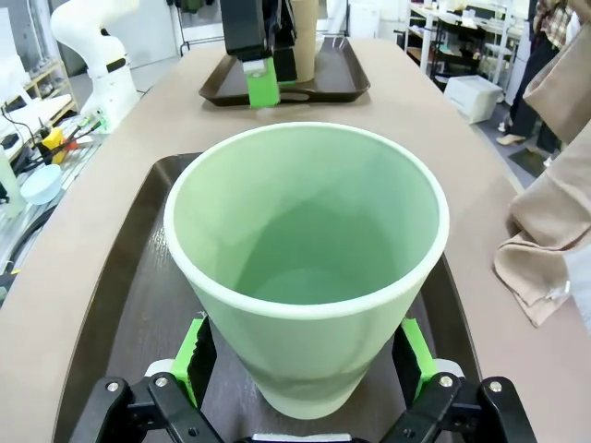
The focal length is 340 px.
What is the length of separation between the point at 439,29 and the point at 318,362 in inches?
117.45

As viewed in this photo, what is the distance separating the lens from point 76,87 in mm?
3587

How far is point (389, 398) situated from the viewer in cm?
19.9

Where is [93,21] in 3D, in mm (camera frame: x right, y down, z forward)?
(-494, -499, 582)

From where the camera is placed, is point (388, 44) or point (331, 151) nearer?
point (331, 151)

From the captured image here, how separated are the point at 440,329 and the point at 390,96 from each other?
43.4cm

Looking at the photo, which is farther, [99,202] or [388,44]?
[388,44]

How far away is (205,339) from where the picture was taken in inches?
4.72

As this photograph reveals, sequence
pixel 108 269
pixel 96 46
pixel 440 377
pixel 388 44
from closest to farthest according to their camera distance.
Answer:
pixel 440 377 < pixel 108 269 < pixel 96 46 < pixel 388 44

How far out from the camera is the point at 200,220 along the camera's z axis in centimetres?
11.3

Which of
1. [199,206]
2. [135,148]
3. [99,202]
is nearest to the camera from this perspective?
[199,206]

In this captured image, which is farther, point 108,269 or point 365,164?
point 108,269

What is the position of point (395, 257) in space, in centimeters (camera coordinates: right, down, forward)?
(3.6, 1.0, 12.3)

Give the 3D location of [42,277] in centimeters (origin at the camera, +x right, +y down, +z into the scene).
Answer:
(-27.9, 5.2, 28.5)

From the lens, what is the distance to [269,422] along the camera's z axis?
193 millimetres

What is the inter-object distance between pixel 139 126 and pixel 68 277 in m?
0.308

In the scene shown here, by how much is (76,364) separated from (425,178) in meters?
0.252

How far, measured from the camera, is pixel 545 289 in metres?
0.251

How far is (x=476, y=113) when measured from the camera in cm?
217.0

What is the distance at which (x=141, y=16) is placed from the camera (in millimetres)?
3209

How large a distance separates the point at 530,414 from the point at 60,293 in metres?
0.427

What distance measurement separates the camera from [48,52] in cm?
240.6

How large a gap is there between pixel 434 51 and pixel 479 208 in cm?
272.6
